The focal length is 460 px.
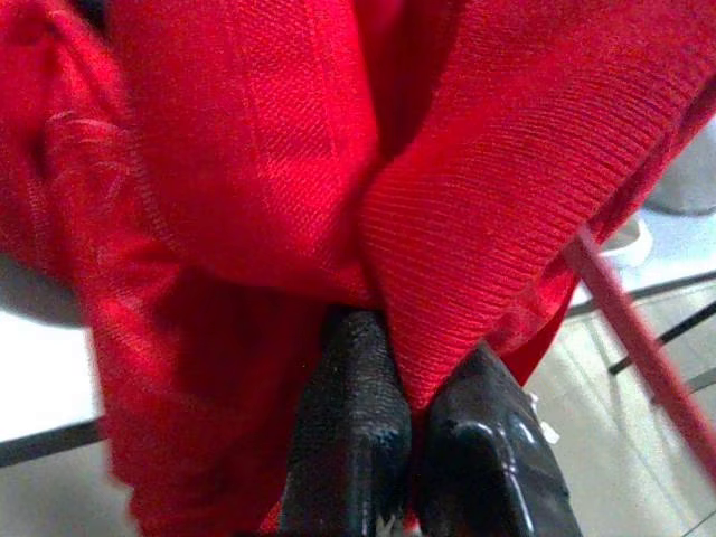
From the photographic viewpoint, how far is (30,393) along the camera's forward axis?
0.128 metres

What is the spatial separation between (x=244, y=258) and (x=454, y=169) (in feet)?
0.118

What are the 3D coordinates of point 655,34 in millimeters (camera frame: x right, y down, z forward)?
(38, -30, 58)

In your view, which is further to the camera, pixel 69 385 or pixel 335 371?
pixel 69 385

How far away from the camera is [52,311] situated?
0.142 meters

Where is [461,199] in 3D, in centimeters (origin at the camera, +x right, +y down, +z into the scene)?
(1.4, -1.0, 6.1)

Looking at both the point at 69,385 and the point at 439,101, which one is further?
the point at 69,385

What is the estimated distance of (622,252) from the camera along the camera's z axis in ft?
0.875

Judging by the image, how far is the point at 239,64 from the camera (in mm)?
67

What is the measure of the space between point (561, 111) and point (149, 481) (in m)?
0.126

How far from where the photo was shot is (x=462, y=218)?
60 mm

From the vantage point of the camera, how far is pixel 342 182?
0.072 metres

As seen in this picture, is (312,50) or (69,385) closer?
(312,50)

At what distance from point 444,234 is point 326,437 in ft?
0.100

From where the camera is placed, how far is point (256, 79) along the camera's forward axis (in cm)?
6.8

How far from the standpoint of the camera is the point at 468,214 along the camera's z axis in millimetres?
60

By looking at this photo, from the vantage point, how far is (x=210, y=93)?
68 mm

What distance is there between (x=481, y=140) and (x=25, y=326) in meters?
0.143

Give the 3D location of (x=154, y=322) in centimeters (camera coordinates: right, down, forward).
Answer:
(-5.1, 1.3, 11.3)
